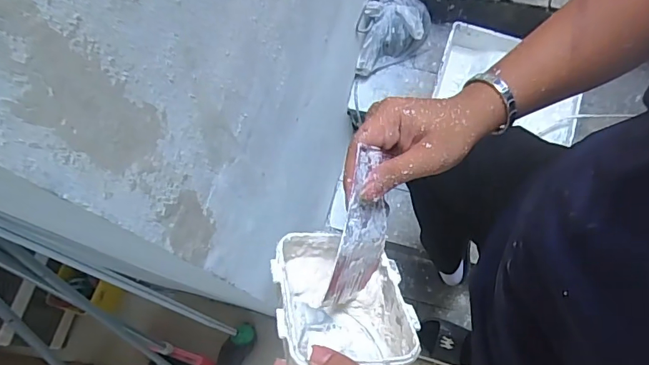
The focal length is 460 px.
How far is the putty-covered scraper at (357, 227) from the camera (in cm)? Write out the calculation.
Endpoints: (378, 148), (341, 306)
Real size ≈ 12.9 cm
Apparent size = √((378 - 341)² + (306 - 148)²) = 162 px
Depth = focal length × real size / apparent size = 460 × 12.9 / 162 = 36.6 cm
